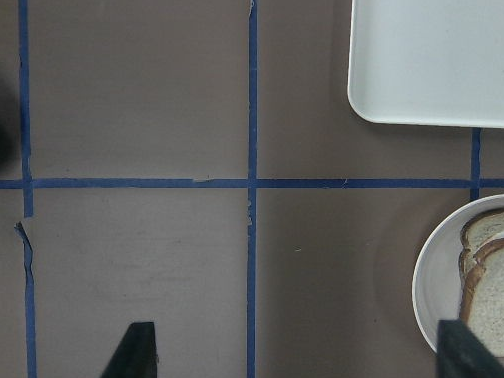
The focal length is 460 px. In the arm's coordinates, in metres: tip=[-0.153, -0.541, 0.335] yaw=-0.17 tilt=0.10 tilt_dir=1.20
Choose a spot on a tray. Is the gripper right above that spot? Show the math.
Tray: pixel (463, 16)
Spot straight below the gripper: (264, 216)
Offset right in the image ≈ 0.213 m
Offset up in the image ≈ 0.206 m
Image right, in the arm's axes = (cos(yaw), sin(yaw)) = (cos(-0.17), sin(-0.17)) = (0.986, -0.169)
Image up, in the arm's axes = (-sin(yaw), cos(yaw)) = (0.169, 0.986)
Move = offset right × image right + offset up × image up = 0.213 × (0.986, -0.169) + 0.206 × (0.169, 0.986) = (0.245, 0.167) m
Goal = tip + move = (-0.153, -0.541) + (0.245, 0.167) = (0.092, -0.374) m
Distance to move = √(0.245² + 0.167²) = 0.297 m
Lined up (within 0.02 m)? 0.297 ≥ 0.02, so no
